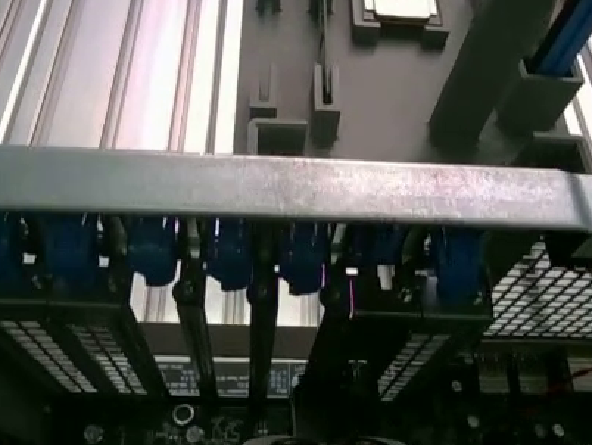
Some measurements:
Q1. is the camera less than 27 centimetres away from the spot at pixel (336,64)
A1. no

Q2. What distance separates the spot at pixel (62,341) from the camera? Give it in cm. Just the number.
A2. 18.0

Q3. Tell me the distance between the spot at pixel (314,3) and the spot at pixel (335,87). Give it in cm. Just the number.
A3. 9.3

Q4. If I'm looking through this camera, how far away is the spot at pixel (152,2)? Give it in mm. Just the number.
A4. 406

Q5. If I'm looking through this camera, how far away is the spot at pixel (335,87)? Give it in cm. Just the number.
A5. 33.8

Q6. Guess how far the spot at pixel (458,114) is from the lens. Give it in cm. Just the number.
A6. 33.5

